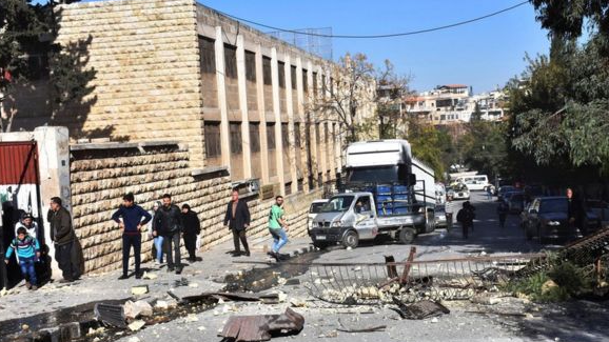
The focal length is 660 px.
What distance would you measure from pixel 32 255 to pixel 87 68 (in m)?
12.5

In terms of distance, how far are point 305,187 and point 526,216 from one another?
675 inches

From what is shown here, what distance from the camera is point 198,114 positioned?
22904mm

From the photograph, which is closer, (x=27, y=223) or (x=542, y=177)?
(x=27, y=223)

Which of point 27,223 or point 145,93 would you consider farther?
point 145,93

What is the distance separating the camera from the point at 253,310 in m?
10.6

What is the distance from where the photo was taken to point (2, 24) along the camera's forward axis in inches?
815

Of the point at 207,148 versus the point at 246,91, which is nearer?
the point at 207,148

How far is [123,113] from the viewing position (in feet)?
76.8

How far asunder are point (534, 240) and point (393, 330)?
49.3 ft

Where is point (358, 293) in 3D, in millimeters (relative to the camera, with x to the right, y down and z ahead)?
(926, 2088, 11271)

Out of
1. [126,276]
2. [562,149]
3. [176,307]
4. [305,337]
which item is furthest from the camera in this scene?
[562,149]

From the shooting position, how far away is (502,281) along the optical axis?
459 inches

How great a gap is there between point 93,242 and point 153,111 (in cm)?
949

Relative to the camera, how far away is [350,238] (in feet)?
70.5

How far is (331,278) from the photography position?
46.9 ft

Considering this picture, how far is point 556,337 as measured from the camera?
8.41m

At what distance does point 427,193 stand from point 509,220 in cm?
1042

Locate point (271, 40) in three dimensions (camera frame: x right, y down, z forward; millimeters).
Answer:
(-1668, -6560, 33015)

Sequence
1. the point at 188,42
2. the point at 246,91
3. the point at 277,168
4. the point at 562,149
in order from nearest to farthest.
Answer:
the point at 562,149 < the point at 188,42 < the point at 246,91 < the point at 277,168

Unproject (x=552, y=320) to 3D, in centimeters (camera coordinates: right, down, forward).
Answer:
(350, 211, 935)

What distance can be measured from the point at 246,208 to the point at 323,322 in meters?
7.76

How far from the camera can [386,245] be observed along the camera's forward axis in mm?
22342
